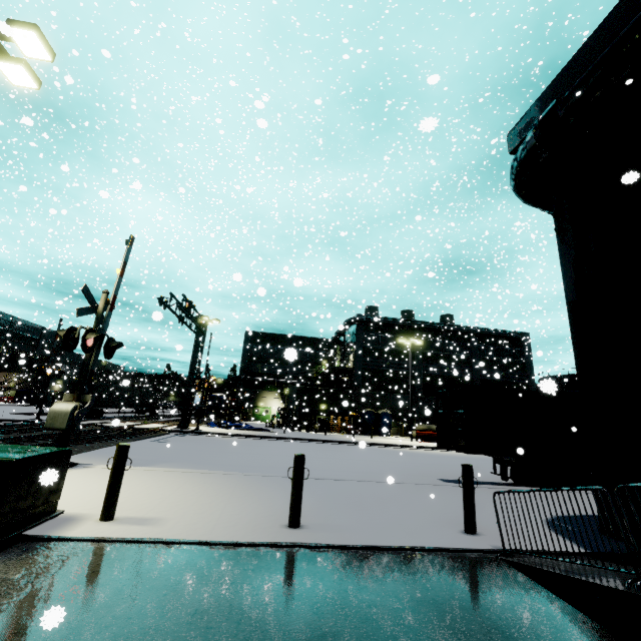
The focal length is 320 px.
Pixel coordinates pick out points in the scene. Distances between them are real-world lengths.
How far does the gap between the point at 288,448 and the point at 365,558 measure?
1602 centimetres

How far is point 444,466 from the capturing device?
16.9m

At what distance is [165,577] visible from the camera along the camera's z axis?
3762 mm

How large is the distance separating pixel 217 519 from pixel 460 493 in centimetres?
703

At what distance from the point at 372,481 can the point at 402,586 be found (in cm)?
623

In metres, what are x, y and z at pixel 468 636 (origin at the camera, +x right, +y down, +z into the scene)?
(1.43, 3.07, 3.11)

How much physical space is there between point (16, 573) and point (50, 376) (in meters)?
26.4

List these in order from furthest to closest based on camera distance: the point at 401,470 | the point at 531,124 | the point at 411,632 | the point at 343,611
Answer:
the point at 401,470
the point at 531,124
the point at 343,611
the point at 411,632

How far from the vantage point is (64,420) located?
856cm

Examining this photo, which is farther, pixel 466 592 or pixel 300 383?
pixel 300 383

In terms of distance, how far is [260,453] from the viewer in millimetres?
16609

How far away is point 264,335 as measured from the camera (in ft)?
185

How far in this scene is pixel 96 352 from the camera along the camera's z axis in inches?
393

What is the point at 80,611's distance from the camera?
120 inches

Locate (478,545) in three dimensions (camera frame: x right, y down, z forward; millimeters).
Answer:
(2611, 3722, 5305)

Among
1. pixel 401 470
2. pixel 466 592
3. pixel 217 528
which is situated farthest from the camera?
pixel 401 470

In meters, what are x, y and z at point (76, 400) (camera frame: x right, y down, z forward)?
(-7.01, 2.29, 9.22)

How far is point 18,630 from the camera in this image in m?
2.76

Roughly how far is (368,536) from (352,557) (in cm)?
77

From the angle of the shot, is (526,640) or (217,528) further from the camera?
(217,528)

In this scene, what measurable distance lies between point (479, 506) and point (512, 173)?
28.9 feet

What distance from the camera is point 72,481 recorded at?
7.43 metres
